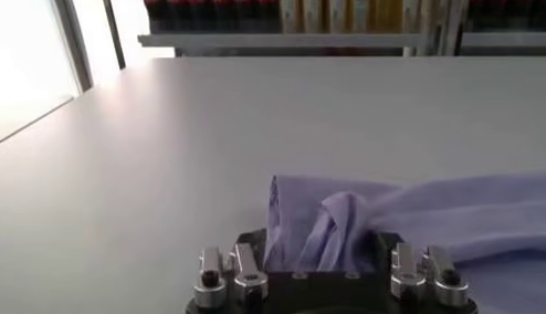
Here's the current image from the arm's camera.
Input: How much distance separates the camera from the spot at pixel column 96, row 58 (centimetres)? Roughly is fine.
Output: 191
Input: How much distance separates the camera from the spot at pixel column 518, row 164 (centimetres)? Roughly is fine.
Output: 32
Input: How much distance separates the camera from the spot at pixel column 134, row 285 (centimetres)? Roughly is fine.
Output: 23
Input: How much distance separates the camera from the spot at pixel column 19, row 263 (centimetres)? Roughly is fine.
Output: 25
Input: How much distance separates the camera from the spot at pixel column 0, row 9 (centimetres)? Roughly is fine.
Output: 185
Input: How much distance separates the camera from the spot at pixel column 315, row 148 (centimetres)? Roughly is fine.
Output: 36
